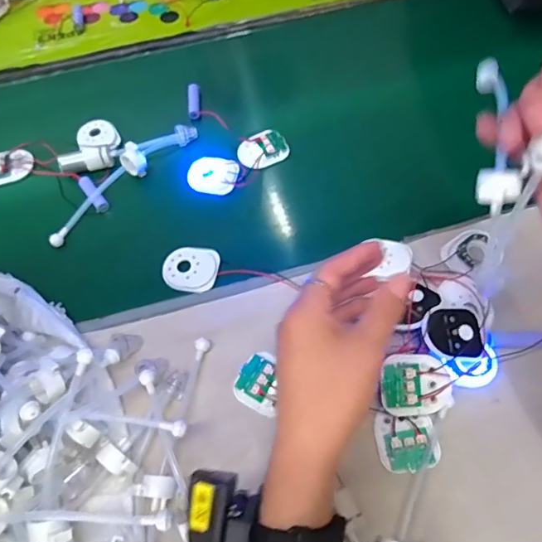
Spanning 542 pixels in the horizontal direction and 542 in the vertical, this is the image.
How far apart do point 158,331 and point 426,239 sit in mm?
279

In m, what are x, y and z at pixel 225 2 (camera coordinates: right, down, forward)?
(-0.069, -0.402, 0.721)

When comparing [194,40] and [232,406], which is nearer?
[232,406]

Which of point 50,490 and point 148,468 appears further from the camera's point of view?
point 148,468

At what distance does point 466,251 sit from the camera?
457 mm

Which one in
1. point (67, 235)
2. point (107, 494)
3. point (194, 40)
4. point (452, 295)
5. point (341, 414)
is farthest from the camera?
point (194, 40)

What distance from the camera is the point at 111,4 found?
745 millimetres

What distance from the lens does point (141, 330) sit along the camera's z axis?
1.516ft

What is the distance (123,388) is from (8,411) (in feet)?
0.305

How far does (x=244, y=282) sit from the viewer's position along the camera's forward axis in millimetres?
480

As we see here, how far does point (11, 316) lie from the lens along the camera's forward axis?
0.474 m

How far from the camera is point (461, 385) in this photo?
40.6 cm

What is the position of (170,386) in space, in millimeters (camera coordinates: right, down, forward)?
(-87, 101, 414)

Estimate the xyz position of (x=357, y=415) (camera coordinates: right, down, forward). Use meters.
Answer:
(0.052, 0.088, 0.286)

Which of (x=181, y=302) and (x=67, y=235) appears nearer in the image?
(x=181, y=302)

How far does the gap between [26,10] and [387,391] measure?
0.787m

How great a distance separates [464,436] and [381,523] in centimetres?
9.9

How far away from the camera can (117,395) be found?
1.405 feet

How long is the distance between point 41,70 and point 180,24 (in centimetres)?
20.8

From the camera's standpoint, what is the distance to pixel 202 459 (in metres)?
0.400

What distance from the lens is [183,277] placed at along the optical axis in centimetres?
49.0

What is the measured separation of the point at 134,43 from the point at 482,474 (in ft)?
2.294

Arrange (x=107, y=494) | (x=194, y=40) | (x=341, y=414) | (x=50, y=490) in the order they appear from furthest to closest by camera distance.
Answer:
(x=194, y=40) > (x=107, y=494) > (x=50, y=490) > (x=341, y=414)
